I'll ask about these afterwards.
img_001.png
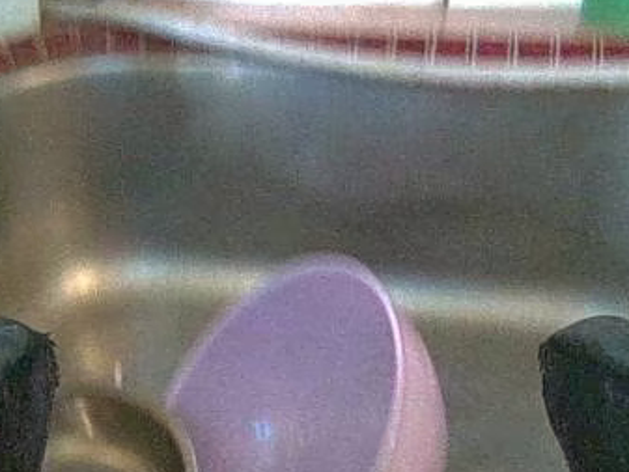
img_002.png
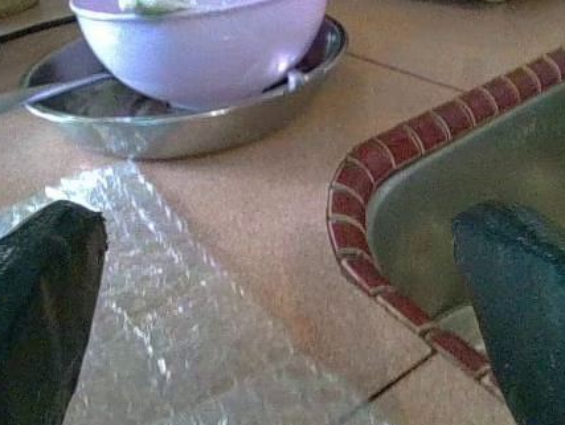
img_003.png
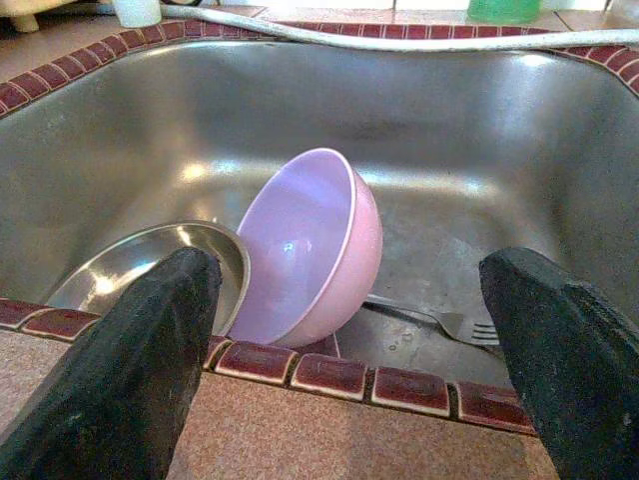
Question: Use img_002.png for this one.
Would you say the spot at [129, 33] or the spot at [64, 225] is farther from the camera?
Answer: the spot at [129, 33]

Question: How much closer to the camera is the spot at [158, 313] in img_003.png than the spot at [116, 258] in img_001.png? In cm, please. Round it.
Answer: 36 cm

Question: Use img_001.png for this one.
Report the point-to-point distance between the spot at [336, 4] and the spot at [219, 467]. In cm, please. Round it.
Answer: about 29 cm

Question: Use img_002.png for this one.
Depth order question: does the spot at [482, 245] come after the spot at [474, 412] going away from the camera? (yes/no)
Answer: no

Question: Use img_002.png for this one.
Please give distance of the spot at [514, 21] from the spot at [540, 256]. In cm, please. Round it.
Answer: about 35 cm

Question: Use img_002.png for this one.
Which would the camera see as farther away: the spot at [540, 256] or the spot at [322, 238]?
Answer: the spot at [322, 238]

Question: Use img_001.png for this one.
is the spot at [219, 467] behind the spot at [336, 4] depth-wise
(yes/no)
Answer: no

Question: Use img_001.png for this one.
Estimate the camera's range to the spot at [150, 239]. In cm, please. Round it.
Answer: about 43 cm

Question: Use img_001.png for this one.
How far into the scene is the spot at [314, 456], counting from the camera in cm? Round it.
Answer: about 28 cm

